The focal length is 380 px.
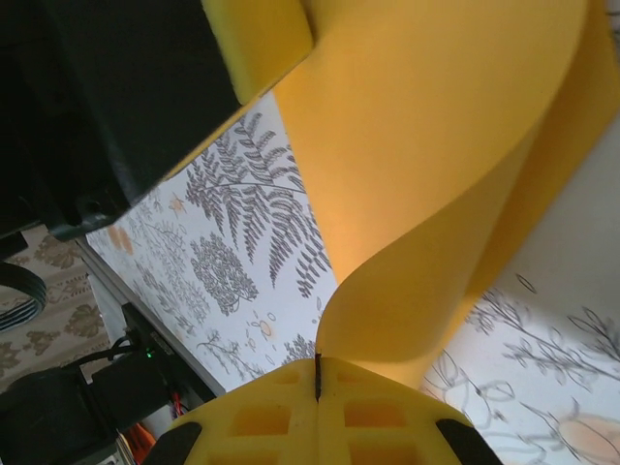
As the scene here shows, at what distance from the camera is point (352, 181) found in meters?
0.124

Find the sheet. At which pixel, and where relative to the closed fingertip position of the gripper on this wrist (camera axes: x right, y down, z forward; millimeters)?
[436, 145], offset (31, -58, 5)

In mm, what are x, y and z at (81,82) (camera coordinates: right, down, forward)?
(-50, -32, 81)

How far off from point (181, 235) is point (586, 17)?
23.2 centimetres

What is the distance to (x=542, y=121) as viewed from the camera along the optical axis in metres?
0.079

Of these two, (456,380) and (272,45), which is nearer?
(272,45)

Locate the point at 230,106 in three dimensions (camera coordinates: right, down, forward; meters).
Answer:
(-0.020, -0.030, 0.089)

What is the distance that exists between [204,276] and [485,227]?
190 mm

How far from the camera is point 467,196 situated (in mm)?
96

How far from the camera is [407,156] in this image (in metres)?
0.106

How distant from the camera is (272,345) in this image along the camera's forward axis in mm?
207

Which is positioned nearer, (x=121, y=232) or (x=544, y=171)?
(x=544, y=171)

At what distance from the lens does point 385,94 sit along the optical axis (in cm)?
10.4

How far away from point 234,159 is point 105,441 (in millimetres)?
298

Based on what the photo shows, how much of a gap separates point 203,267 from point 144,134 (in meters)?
0.165

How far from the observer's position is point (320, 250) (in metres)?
0.149

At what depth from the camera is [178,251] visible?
0.265 meters

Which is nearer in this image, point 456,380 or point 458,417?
point 458,417
